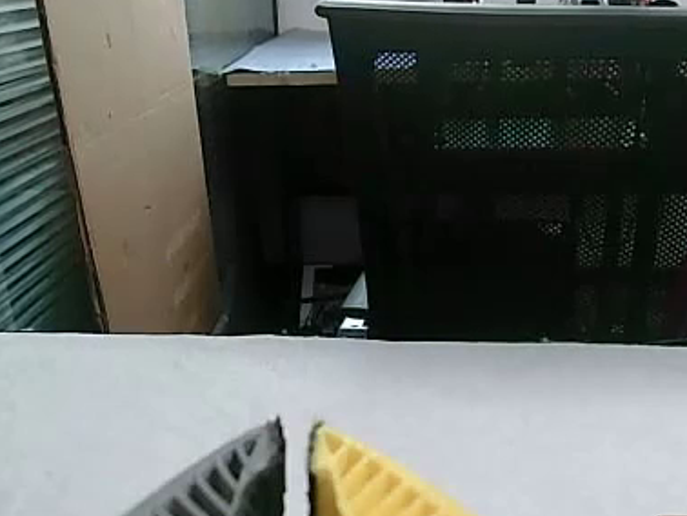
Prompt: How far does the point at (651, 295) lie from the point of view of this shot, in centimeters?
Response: The depth is 68.1 cm.

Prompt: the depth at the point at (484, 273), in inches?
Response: Somewhere near 27.2 in.

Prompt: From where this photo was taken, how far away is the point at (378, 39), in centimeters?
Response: 61.2 cm from the camera.

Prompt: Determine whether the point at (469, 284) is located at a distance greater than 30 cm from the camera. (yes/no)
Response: Yes.

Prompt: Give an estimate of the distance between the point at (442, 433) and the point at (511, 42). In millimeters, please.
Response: Roughly 330 mm in a straight line.

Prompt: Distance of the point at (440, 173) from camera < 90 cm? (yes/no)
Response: Yes.

